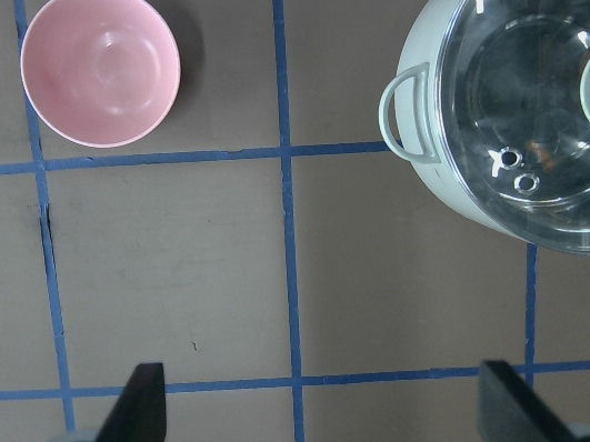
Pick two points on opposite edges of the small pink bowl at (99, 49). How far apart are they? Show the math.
Physical span ≈ 13.3 cm
Edge pixels: (21, 66), (179, 66)
Span in the image = 179 − 21 = 158 px
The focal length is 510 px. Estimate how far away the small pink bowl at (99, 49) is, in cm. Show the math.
Depth = focal length × physical span / span in the image = 510 × 13.3 / 158 = 42.9 cm
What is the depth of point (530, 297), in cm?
51.5
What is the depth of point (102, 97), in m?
0.478
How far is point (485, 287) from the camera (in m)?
0.514
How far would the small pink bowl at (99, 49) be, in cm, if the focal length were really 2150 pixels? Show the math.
Depth = focal length × physical span / span in the image = 2150 × 13.3 / 158 = 181.0 cm
